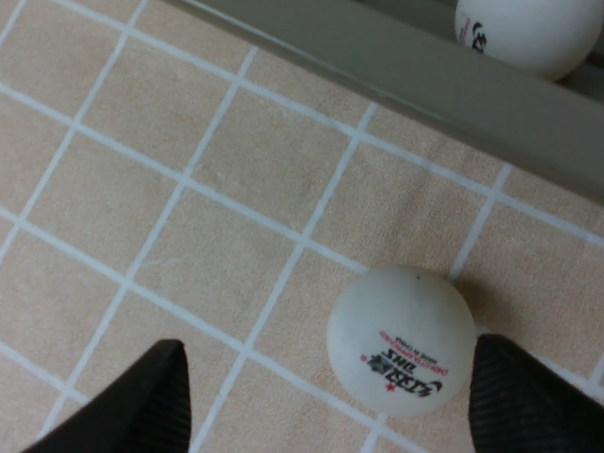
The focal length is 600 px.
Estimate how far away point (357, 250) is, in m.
0.192
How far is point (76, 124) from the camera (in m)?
0.219
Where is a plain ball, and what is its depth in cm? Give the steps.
Location: (402, 334)
Edge pixels: (389, 415), (411, 266)
Span in the image = √((411 − 389)² + (415 − 266)²) = 151 px
Real span ≈ 3.8 cm
Depth = focal length × real span ÷ span in the image = 600 × 3.8 ÷ 151 = 15.1 cm
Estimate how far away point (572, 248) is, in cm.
18.1
